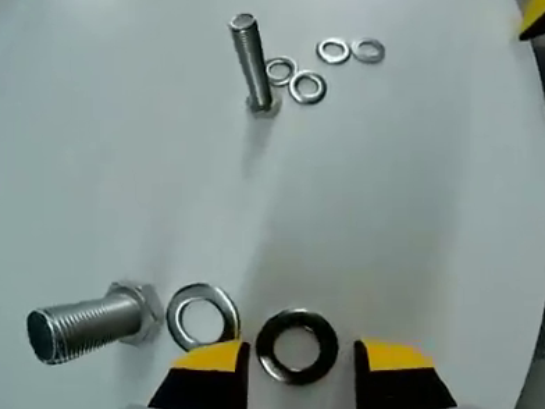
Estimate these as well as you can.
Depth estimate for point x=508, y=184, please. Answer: approximately 4.9 inches
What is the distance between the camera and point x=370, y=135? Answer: approximately 5.4 inches
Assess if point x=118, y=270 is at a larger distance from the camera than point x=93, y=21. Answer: no
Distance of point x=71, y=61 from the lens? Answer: approximately 6.8 inches
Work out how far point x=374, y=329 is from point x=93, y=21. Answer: approximately 11.9 inches
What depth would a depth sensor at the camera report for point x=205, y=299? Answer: approximately 5.2 inches
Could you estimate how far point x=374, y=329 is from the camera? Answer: approximately 4.8 inches
